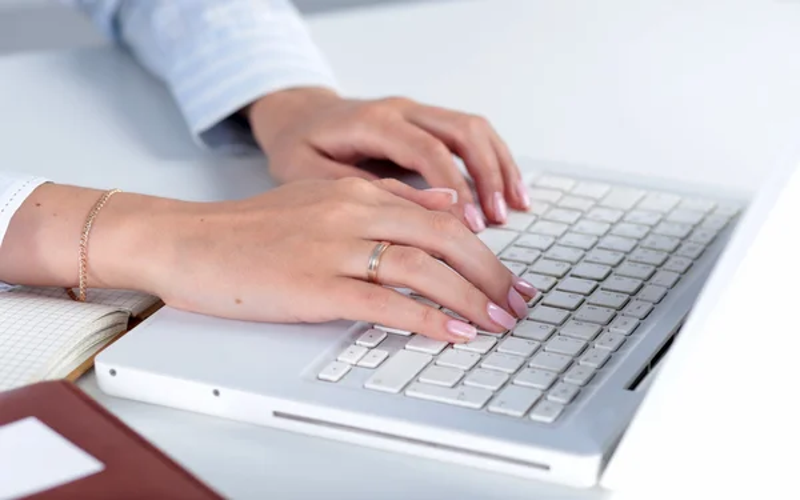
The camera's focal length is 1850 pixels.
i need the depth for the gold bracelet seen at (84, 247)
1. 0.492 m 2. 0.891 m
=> 2. 0.891 m
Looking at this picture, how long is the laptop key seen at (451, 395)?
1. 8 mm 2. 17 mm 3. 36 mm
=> 3. 36 mm
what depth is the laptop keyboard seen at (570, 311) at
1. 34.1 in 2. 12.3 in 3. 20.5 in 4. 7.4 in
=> 1. 34.1 in
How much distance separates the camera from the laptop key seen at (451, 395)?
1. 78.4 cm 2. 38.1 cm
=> 1. 78.4 cm
